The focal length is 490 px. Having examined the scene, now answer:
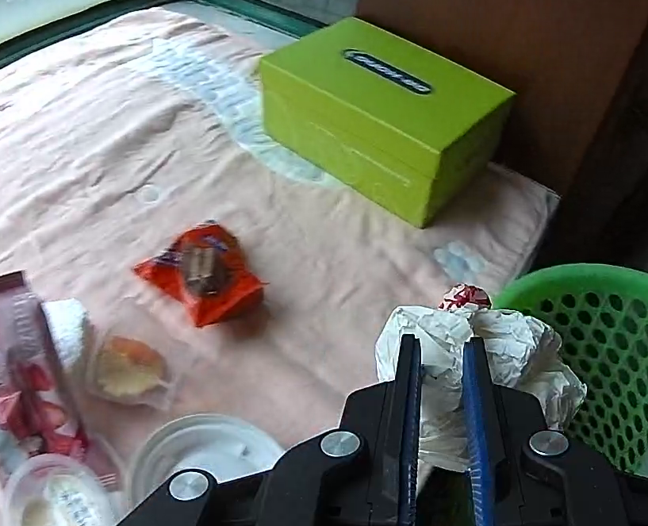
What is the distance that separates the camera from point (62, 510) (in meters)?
0.212

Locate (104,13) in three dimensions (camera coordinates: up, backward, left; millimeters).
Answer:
(399, -689, 394)

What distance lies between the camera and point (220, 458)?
10.68 inches

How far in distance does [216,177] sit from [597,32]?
37.7cm

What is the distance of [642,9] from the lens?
1.047ft

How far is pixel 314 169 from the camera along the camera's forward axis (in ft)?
1.530

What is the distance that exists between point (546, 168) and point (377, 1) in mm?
262

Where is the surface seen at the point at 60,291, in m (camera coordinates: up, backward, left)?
(-0.025, -0.338, 0.206)

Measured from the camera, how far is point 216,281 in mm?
326

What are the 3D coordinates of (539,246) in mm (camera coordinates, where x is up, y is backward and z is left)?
(14, -425, -200)

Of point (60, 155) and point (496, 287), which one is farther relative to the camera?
point (60, 155)

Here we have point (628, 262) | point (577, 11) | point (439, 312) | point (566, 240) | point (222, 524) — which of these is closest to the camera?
point (222, 524)

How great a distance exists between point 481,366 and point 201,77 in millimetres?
568

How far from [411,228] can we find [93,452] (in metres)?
0.308

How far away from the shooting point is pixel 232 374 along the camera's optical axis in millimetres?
311

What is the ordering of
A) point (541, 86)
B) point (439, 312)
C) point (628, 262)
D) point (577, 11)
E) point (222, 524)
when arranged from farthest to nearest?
point (628, 262) > point (541, 86) > point (577, 11) > point (439, 312) > point (222, 524)

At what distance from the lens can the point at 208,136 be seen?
0.484 meters

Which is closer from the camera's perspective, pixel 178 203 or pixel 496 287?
pixel 496 287

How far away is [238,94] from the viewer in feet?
1.797

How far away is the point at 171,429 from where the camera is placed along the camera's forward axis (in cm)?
27.1

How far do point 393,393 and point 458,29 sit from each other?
450 mm

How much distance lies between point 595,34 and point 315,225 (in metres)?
0.309

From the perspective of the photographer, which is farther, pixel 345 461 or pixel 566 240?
pixel 566 240
